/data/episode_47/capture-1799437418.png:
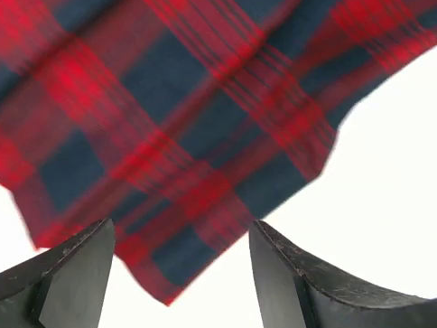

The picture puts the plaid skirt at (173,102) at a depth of 22 centimeters.
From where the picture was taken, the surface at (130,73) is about 22 centimeters away.
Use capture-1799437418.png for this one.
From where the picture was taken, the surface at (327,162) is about 25 centimeters away.
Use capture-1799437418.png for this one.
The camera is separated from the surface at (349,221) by 26 centimeters.
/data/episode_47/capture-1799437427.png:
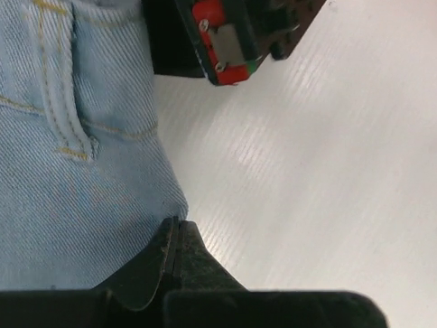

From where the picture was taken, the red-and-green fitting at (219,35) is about 8 centimeters away.
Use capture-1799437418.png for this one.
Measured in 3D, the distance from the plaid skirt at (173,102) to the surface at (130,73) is 3 centimeters.
